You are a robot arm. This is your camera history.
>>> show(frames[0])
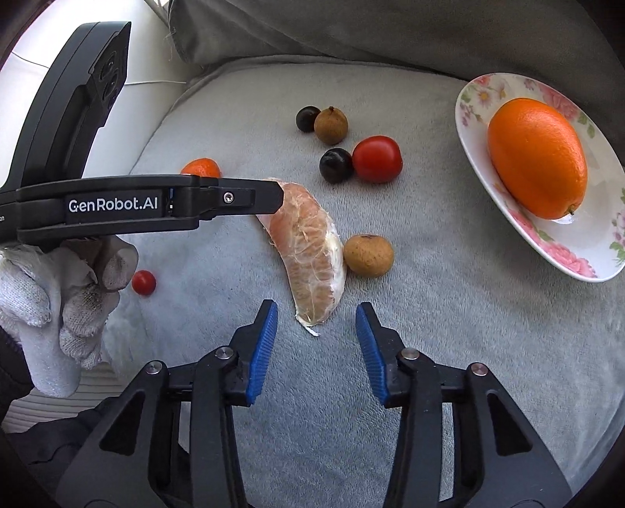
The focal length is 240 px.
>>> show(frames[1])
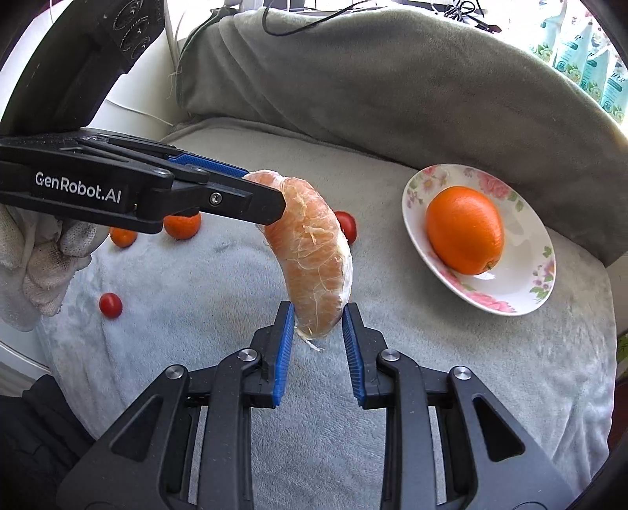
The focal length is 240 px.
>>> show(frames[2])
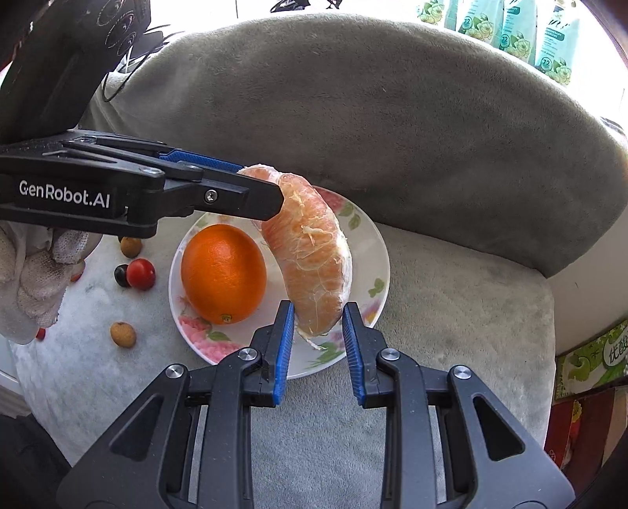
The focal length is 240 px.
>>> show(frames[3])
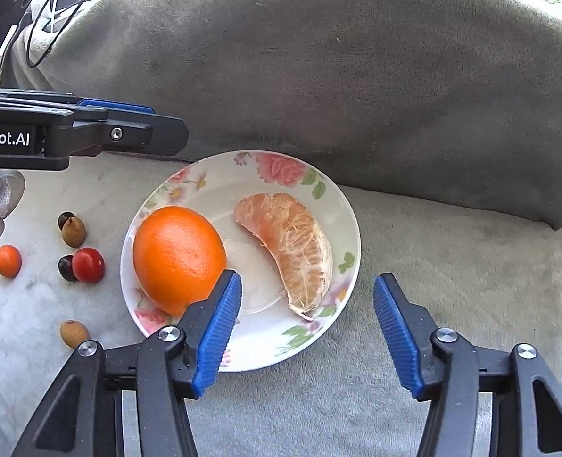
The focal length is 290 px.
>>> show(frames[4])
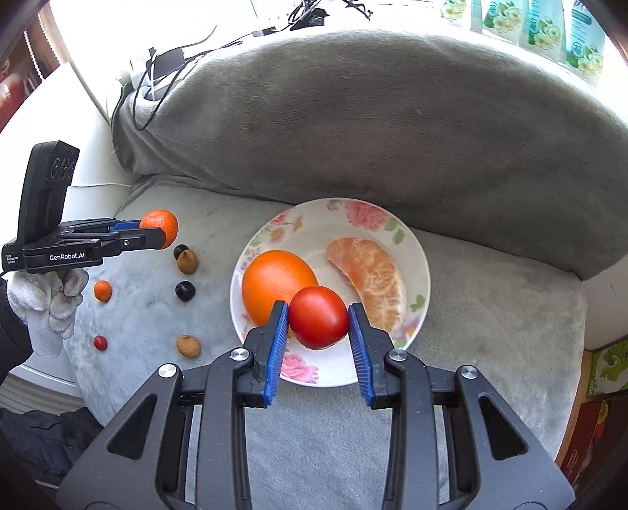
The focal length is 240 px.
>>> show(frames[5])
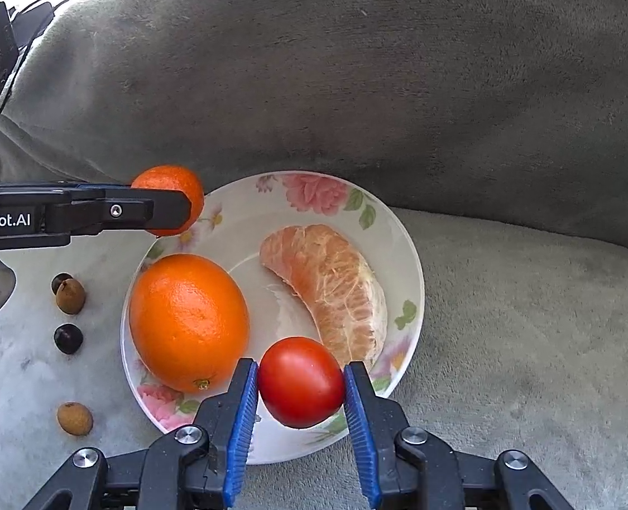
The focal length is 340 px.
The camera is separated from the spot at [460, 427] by fifteen centimetres.
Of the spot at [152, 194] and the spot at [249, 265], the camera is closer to the spot at [152, 194].
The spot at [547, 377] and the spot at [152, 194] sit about twenty-two centimetres from each other.
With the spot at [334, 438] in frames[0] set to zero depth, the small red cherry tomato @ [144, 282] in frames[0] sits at seven centimetres.
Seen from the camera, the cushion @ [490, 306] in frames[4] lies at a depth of eighteen centimetres.
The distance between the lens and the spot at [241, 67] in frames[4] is fifteen centimetres.
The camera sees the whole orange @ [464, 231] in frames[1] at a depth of sixteen centimetres.
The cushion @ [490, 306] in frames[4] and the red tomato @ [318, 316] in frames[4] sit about eighteen centimetres from each other.
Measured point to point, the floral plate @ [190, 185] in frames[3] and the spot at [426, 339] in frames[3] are twenty-two centimetres apart.
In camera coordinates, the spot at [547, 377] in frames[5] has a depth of fifteen centimetres.
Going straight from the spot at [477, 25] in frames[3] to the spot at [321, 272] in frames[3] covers eighteen centimetres.
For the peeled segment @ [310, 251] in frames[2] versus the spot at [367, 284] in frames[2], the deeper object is the spot at [367, 284] in frames[2].
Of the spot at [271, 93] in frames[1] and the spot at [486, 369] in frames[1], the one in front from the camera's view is the spot at [486, 369] in frames[1].
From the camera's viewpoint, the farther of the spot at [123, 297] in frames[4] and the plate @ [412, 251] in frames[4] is the spot at [123, 297] in frames[4].
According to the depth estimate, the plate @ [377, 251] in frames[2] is nineteen centimetres from the camera.
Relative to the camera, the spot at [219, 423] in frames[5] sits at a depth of eight centimetres.
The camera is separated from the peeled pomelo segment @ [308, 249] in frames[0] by thirteen centimetres.
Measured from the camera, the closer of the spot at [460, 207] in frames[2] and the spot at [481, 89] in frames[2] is the spot at [481, 89] in frames[2].
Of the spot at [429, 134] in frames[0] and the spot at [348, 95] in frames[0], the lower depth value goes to the spot at [429, 134] in frames[0].
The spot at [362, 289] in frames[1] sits nineteen centimetres from the camera.
